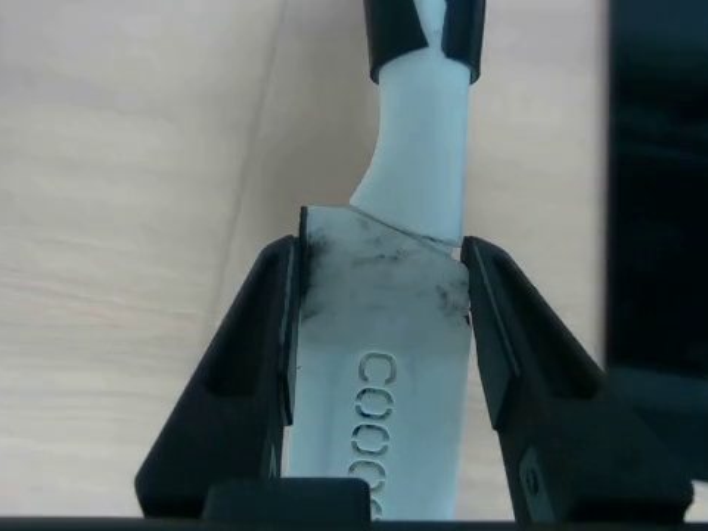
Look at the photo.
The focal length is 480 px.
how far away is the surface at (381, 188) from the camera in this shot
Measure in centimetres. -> 15.5
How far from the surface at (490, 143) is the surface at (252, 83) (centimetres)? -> 15.3
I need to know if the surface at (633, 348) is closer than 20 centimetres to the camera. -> no
